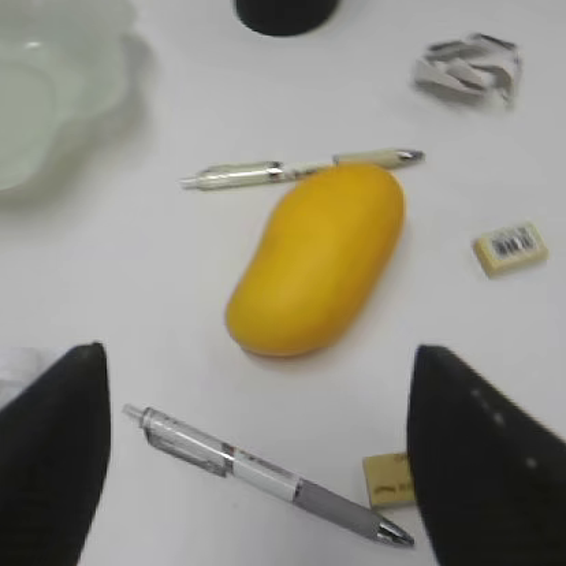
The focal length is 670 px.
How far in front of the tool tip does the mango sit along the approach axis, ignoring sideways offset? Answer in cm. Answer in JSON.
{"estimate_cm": 19.4}

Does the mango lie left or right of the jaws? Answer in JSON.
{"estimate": "right"}

